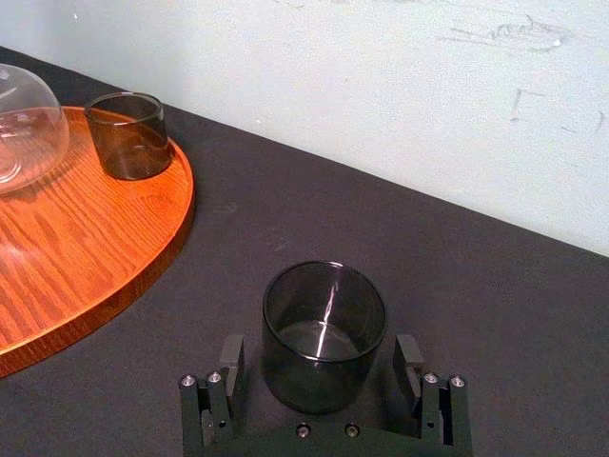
The surface at (445, 286) is how far from the surface at (95, 379)? 24.6 centimetres
If I drew a straight line from the surface at (422, 248) to the surface at (386, 376), how long would it be? 12.9 centimetres
20 centimetres: is the surface at (443, 170) farther than that from the camera? (Y/N) Y
What distance is the surface at (95, 379) from the camera at? 21.3 centimetres
Quick one: depth of the surface at (548, 154)? 32.7 centimetres
Which is nearer to the camera, would you say: the surface at (422, 248) or the surface at (168, 417)? The surface at (168, 417)
which is deeper the surface at (386, 376) or the surface at (445, 286) The surface at (445, 286)
